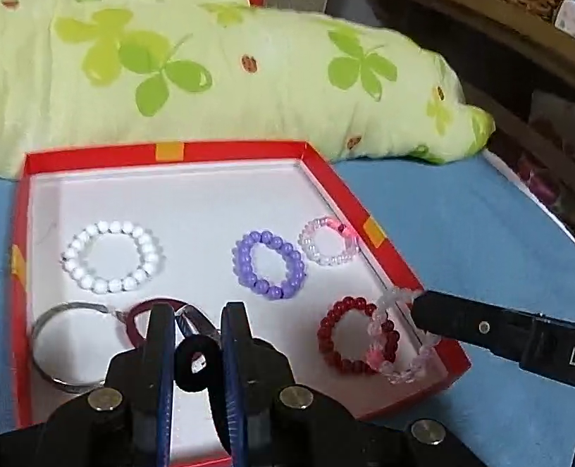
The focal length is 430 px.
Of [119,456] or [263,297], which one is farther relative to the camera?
[263,297]

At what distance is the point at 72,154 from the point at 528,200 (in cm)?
60.6

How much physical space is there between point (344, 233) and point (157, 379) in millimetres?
298

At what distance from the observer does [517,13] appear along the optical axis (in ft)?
1.889

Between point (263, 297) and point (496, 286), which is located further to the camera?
point (496, 286)

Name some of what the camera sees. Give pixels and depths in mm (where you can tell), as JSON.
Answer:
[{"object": "black hair tie", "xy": [196, 360]}, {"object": "clear pink bead bracelet", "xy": [400, 341]}, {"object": "red tray", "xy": [339, 196], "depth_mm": 388}]

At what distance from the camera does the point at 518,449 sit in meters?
0.254

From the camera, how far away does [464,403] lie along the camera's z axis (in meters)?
0.276

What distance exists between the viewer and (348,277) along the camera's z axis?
1.096ft

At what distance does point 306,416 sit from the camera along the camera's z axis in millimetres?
73

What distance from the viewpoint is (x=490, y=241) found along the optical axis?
456 mm

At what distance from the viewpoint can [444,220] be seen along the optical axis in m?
0.457

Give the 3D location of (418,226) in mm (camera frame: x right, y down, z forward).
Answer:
(136, -6, 432)

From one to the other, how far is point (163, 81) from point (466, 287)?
33.7 centimetres

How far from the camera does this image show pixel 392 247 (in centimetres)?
33.3

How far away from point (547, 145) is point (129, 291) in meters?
0.858

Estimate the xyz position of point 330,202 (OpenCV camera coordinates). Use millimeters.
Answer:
(40, -28, 396)

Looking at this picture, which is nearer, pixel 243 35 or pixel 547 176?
pixel 243 35
